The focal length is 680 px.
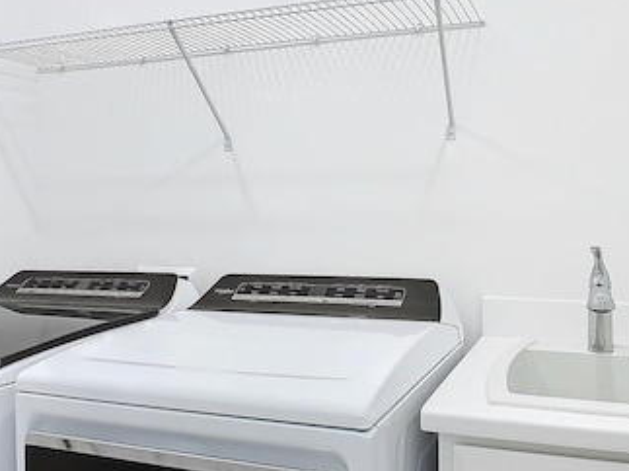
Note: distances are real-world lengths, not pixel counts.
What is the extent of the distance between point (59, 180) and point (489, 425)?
68.7 inches

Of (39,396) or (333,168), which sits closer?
(39,396)

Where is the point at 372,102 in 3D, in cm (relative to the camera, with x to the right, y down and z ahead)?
(17, -38, 189)

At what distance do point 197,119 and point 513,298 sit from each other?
1097 millimetres

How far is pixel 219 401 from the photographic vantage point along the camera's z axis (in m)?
1.23

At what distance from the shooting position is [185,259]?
2156 mm

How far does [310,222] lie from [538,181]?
66 cm

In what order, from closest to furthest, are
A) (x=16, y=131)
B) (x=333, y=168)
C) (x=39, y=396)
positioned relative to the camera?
(x=39, y=396), (x=333, y=168), (x=16, y=131)

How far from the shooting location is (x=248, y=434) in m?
1.22

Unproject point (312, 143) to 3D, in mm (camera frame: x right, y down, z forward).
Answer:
(-2, -272, 1971)

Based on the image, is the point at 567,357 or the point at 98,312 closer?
the point at 567,357

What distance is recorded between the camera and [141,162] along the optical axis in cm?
222

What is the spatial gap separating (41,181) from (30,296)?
17.7 inches

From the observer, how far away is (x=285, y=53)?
1996 millimetres

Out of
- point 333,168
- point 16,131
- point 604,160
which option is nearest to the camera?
point 604,160

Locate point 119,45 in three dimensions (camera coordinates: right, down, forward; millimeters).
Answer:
(-612, -604, 2167)

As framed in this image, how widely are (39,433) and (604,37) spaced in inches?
61.6

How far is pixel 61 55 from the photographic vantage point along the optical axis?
223cm

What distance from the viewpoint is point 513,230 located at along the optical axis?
5.74 ft

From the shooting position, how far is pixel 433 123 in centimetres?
182

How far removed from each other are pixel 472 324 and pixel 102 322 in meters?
0.96

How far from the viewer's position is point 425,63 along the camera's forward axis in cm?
182

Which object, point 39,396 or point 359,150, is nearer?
point 39,396
